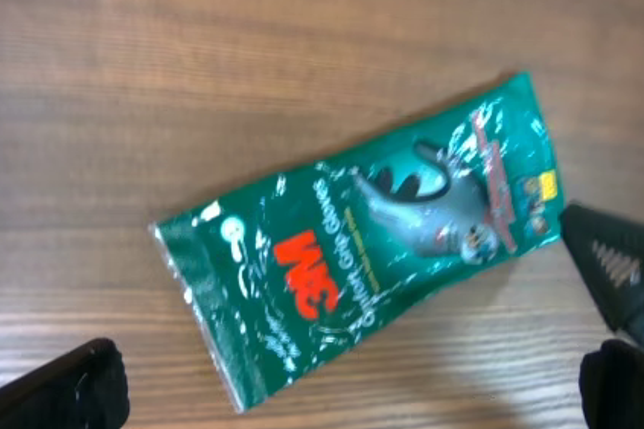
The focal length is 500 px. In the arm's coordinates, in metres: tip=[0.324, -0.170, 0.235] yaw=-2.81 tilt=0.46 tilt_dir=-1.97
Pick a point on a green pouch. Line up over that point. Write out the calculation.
Green pouch: pixel (306, 257)
Spot straight below the gripper: (246, 202)
Error right in the picture ≈ 0.039 m
Error up in the picture ≈ -0.039 m
Picture right, in the arm's axes = (cos(yaw), sin(yaw)) = (cos(-2.81), sin(-2.81)) = (-0.946, -0.326)
Picture up, in the arm's axes = (-sin(yaw), cos(yaw)) = (0.326, -0.946)
Move = error right · picture right + error up · picture up = 0.039 · (-0.946, -0.326) + (-0.039) · (0.326, -0.946) = (-0.050, 0.024) m
Target = tip + move = (0.324, -0.170) + (-0.050, 0.024) = (0.274, -0.146) m
Distance to move = √((-0.050)² + 0.024²) = 0.055 m
Lined up to begin with (within 0.02 m)? 0.055 ≥ 0.02, so no
